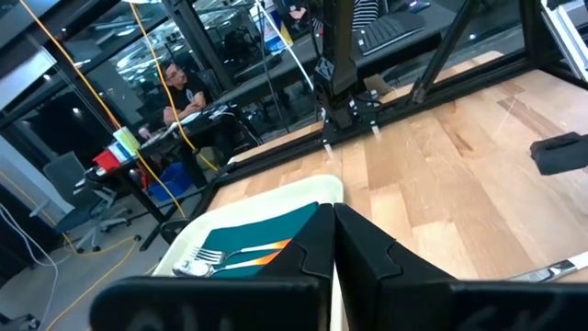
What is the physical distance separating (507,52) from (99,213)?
14.169 ft

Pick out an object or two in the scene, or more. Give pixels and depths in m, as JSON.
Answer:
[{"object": "table", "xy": [432, 179], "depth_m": 0.419}]

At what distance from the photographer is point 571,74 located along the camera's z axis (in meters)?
0.464

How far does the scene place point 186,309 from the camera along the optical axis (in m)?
0.037

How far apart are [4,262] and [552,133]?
5.443 meters

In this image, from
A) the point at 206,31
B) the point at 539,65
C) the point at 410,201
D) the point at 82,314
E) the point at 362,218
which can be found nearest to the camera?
the point at 362,218

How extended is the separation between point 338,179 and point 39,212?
16.233ft

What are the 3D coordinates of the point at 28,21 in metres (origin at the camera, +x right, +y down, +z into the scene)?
(-2.963, -1.632, 3.264)

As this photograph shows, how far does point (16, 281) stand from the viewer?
3.844 metres

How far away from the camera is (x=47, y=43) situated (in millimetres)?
3407

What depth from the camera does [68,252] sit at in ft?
12.763

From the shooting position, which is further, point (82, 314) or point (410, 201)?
point (82, 314)

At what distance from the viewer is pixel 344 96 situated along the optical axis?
1.998 ft

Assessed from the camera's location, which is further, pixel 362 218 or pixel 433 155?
pixel 433 155

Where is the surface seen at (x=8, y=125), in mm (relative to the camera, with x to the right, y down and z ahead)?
(-3697, -558, 3780)

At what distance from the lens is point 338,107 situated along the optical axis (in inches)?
24.47

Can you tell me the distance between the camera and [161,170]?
10.784ft

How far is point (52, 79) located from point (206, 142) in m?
2.813
